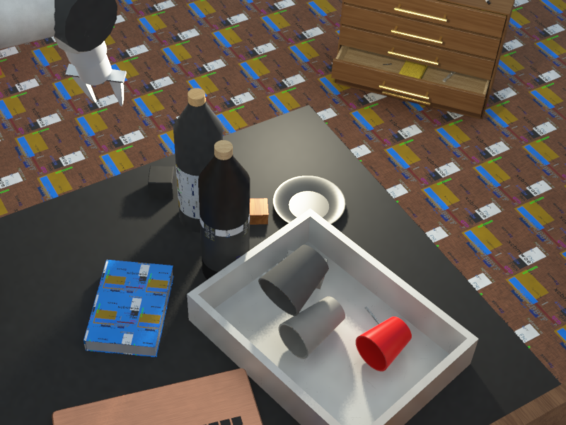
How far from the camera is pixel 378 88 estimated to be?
10.276 feet

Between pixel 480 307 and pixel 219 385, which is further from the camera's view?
pixel 480 307

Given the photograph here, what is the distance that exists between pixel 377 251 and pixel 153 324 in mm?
454

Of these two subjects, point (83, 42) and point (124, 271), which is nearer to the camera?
point (83, 42)

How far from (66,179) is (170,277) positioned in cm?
136.5

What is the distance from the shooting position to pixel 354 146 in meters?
3.08

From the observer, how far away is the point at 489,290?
268.0 cm

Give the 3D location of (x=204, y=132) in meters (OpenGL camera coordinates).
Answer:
(-0.138, 0.140, -1.606)

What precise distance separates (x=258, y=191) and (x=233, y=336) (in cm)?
41.5

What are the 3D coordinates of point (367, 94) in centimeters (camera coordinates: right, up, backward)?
(29.9, 41.7, -325.8)

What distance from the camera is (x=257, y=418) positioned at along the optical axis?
1499 millimetres

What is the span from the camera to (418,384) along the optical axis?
1.48 metres

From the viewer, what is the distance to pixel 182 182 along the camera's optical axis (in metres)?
1.70

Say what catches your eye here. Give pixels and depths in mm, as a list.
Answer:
- book [129,309]: 1615 mm

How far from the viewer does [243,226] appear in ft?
5.24

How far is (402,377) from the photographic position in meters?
1.57

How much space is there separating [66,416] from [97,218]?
1.456ft

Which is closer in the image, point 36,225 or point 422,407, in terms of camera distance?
point 422,407
